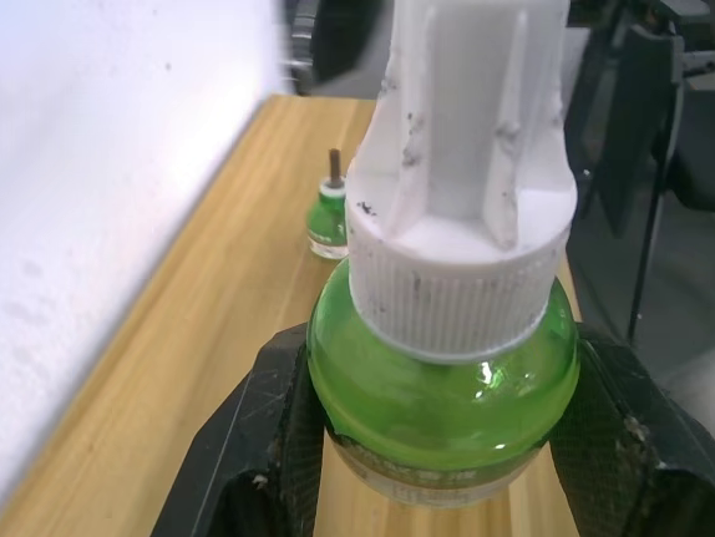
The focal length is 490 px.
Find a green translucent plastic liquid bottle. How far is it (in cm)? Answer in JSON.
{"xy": [436, 435], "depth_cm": 6.4}
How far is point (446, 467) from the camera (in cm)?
6.6
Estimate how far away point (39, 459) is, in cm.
25.5
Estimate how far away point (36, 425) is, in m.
0.27
